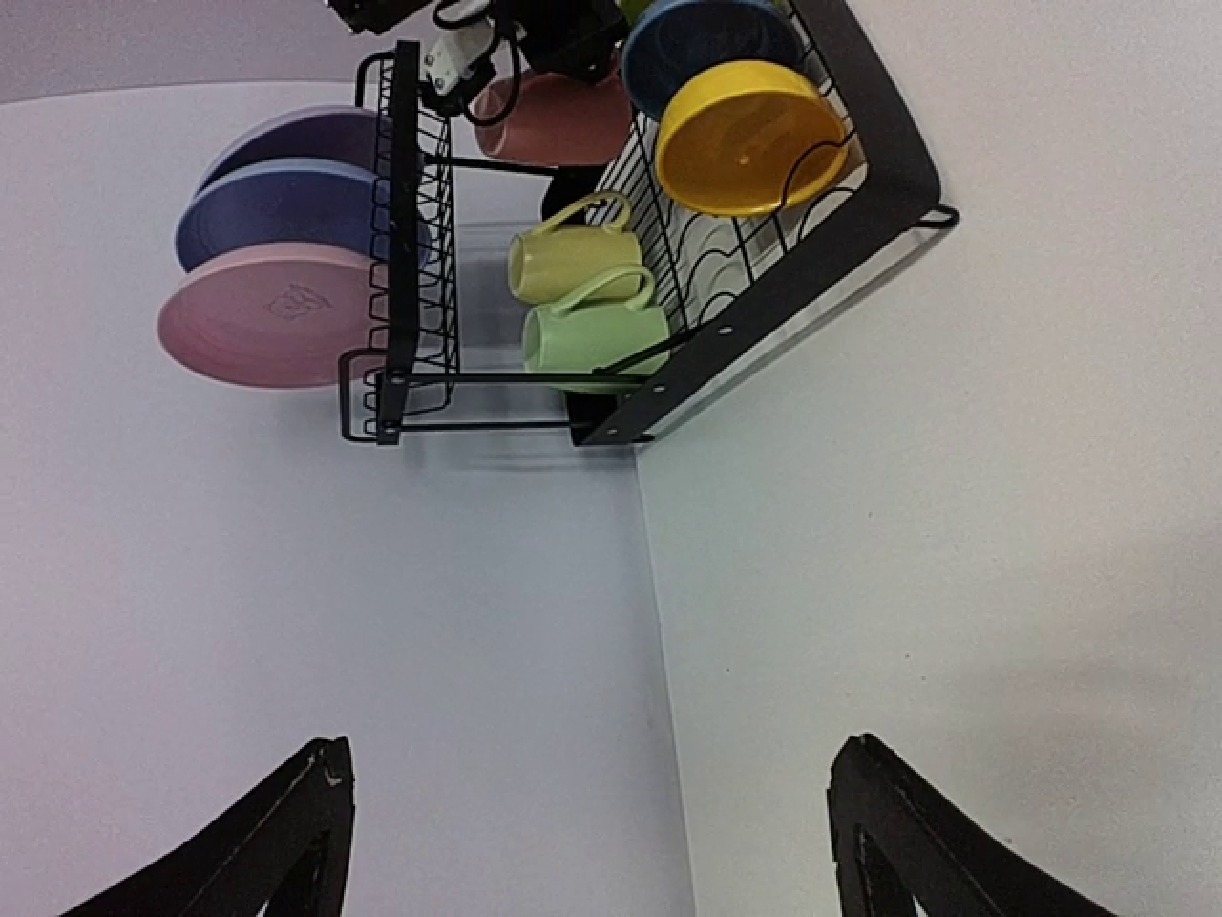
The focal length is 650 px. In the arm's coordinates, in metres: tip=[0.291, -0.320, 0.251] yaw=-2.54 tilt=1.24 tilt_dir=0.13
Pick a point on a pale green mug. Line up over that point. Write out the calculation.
Pale green mug: at (579, 333)
Going straight down, the gripper lands at: (1179, 581)
Offset right in the picture ≈ -0.372 m
Offset up in the picture ≈ 0.138 m
Picture right, in the arm's axes = (cos(yaw), sin(yaw)) = (cos(-2.54), sin(-2.54)) = (-0.824, -0.566)
Picture up, in the arm's axes = (-sin(yaw), cos(yaw)) = (0.566, -0.824)
Move = offset right × picture right + offset up × picture up = -0.372 × (-0.824, -0.566) + 0.138 × (0.566, -0.824) = (0.385, 0.097) m
Target = tip + move = (0.291, -0.320) + (0.385, 0.097) = (0.676, -0.223) m
Distance to move = √(0.385² + 0.097²) = 0.397 m
Lined up before moving (within 0.02 m)? 0.397 ≥ 0.02, so no
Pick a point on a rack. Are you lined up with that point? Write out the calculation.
Rack: at (787, 262)
Going straight down, the gripper lands at: (1179, 581)
Offset right in the picture ≈ -0.162 m
Offset up in the picture ≈ 0.143 m
Picture right, in the arm's axes = (cos(yaw), sin(yaw)) = (cos(-2.54), sin(-2.54)) = (-0.824, -0.566)
Picture up, in the arm's axes = (-sin(yaw), cos(yaw)) = (0.566, -0.824)
Move = offset right × picture right + offset up × picture up = -0.162 × (-0.824, -0.566) + 0.143 × (0.566, -0.824) = (0.214, -0.026) m
Target = tip + move = (0.291, -0.320) + (0.214, -0.026) = (0.505, -0.346) m
Distance to move = √(0.214² + (-0.026)²) = 0.216 m
Lined up (within 0.02 m)? 0.216 ≥ 0.02, so no
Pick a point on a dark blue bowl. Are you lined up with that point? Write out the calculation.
Dark blue bowl: at (680, 39)
Going straight down, the gripper lands at: (1179, 581)
Offset right in the picture ≈ -0.201 m
Offset up in the picture ≈ 0.290 m
Picture right, in the arm's axes = (cos(yaw), sin(yaw)) = (cos(-2.54), sin(-2.54)) = (-0.824, -0.566)
Picture up, in the arm's axes = (-sin(yaw), cos(yaw)) = (0.566, -0.824)
Move = offset right × picture right + offset up × picture up = -0.201 × (-0.824, -0.566) + 0.290 × (0.566, -0.824) = (0.330, -0.125) m
Target = tip + move = (0.291, -0.320) + (0.330, -0.125) = (0.621, -0.445) m
Distance to move = √(0.330² + (-0.125)²) = 0.353 m
Lined up (within 0.02 m)? 0.353 ≥ 0.02, so no
